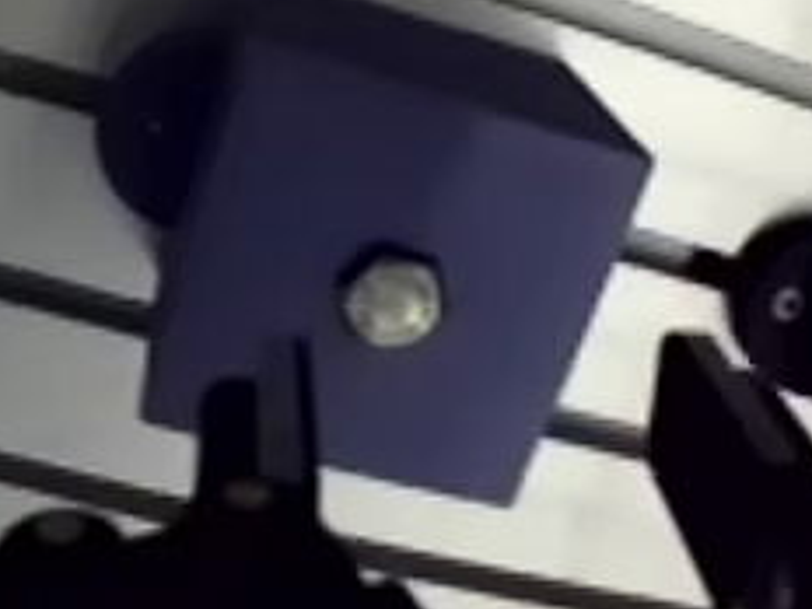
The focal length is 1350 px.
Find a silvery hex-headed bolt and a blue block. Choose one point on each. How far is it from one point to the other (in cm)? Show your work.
Silvery hex-headed bolt: at (393, 306), depth ≈ 23.5 cm
Blue block: at (334, 159), depth ≈ 22.8 cm
Difference across the image ≈ 2.8 cm
Depth difference = 23.5 − 22.8 = 0.7 cm
Straight-line distance = √(difference across the image² + depth difference²) = √(2.8² + 0.7²) = 2.9 cm
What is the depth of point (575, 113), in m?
0.24
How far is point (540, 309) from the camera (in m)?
0.24
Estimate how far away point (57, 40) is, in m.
0.29
